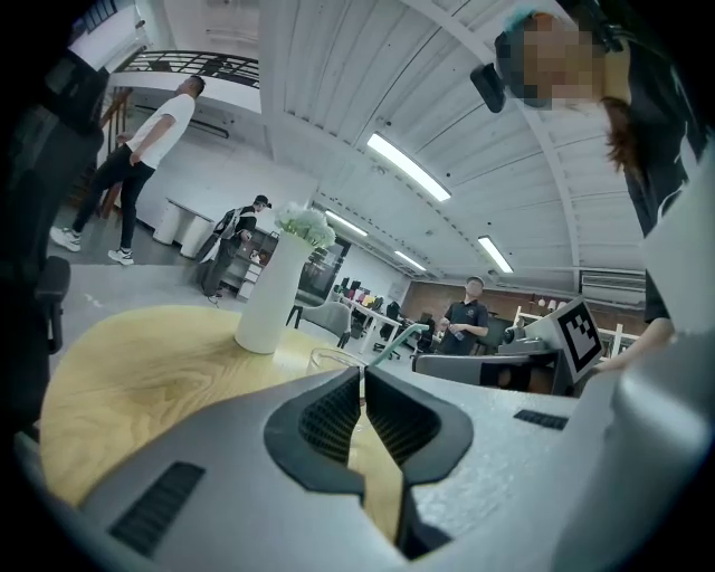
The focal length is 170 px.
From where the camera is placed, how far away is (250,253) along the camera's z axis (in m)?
2.869

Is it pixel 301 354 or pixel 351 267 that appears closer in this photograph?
pixel 301 354

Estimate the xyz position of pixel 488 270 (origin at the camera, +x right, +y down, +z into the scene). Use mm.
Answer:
(2835, -281, 3139)

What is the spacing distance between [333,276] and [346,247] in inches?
37.57

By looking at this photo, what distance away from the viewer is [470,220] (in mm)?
2611

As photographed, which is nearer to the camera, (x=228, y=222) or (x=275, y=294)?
(x=275, y=294)

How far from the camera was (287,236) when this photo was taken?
0.996 feet

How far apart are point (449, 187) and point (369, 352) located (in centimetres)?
336.0

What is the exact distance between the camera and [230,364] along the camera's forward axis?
21.5 cm

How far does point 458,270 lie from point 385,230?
7.938 ft

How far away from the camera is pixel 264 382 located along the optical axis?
220mm

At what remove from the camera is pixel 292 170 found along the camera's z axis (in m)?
3.052

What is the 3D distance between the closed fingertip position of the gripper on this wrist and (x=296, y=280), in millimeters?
263

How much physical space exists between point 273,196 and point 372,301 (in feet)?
9.612

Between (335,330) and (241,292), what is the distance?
2139 millimetres

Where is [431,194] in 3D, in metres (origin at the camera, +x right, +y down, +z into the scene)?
(1.237, -1.506, 2.531)

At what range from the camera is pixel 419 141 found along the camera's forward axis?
1.669 m

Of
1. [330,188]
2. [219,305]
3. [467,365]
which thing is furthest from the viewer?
[330,188]

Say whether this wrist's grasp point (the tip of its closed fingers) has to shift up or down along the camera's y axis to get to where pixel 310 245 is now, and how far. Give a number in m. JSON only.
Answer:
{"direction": "up", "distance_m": 0.131}

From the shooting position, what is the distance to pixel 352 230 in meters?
4.581

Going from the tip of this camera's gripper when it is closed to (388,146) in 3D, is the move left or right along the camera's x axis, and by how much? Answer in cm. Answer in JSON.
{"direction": "right", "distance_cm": 31.7}

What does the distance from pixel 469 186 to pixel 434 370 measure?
9.133ft

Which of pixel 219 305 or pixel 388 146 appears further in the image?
pixel 219 305

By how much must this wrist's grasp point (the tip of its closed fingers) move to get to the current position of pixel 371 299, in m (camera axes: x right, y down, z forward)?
(0.250, 0.271, 3.236)

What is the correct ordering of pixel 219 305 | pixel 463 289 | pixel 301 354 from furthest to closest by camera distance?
pixel 463 289 → pixel 219 305 → pixel 301 354

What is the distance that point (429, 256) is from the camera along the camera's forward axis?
486.2 centimetres

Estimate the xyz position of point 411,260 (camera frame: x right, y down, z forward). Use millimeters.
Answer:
(1544, -669, 4754)
